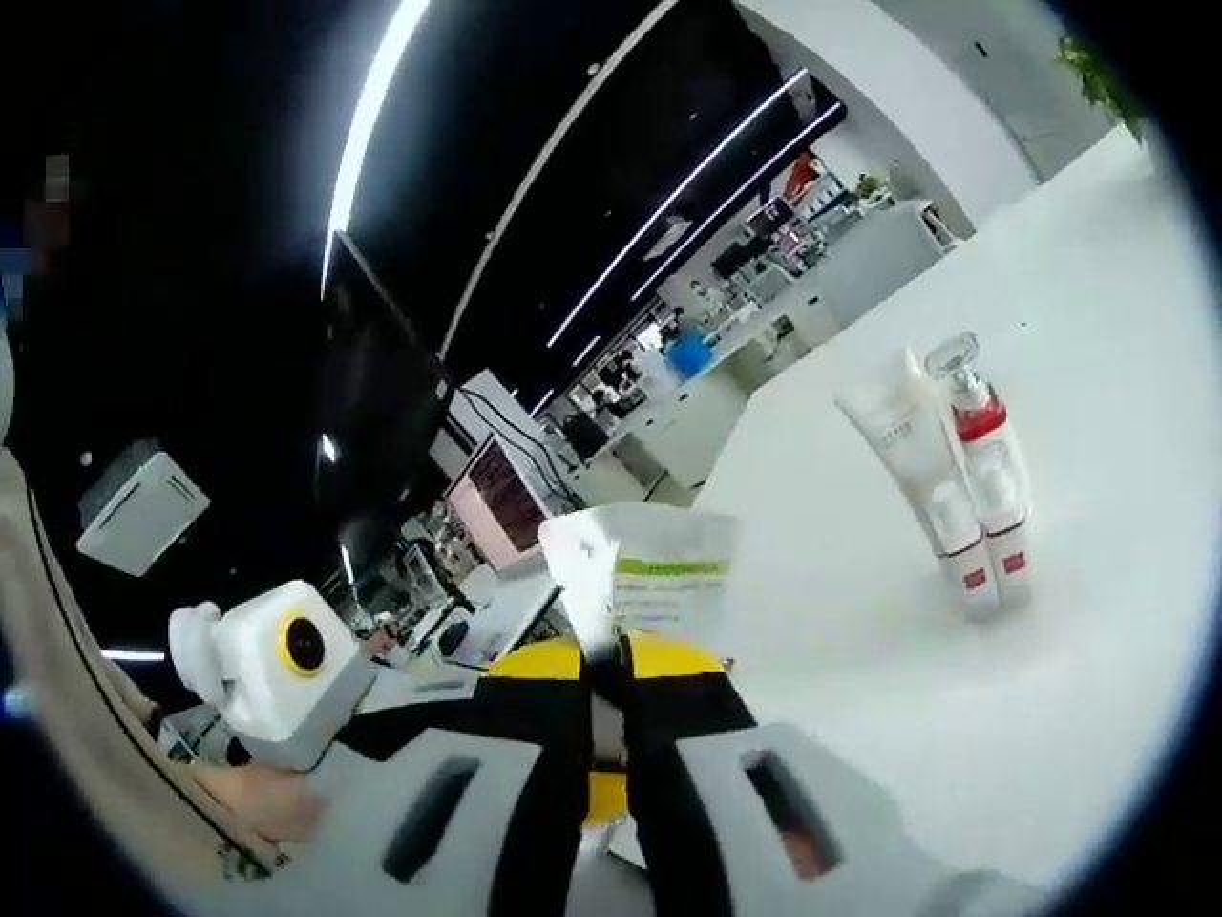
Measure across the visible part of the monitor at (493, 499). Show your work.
Physical size ≈ 21.6 cm
Edge pixels: (468, 463), (532, 556)
Apparent size = sqrt((532 - 468)^2 + (556 - 463)^2) = 113 px
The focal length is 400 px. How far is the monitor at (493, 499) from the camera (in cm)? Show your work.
Depth = focal length * physical size / apparent size = 400 * 21.6 / 113 = 76.5 cm
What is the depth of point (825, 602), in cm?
32.0
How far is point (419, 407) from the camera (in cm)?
53.7
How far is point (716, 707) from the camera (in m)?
0.068
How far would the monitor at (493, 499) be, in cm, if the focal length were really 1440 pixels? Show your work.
Depth = focal length * physical size / apparent size = 1440 * 21.6 / 113 = 275.3 cm
